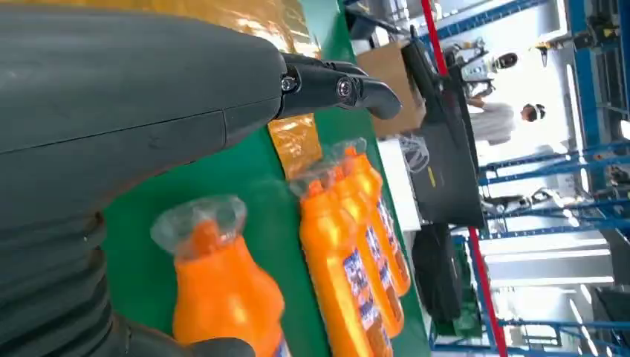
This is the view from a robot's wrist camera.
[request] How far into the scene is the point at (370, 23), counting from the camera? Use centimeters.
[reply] 78.8 cm
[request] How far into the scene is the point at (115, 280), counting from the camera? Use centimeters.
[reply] 21.4 cm
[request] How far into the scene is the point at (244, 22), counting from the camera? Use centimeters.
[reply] 40.7 cm
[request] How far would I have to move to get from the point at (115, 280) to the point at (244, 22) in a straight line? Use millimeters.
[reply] 335 mm
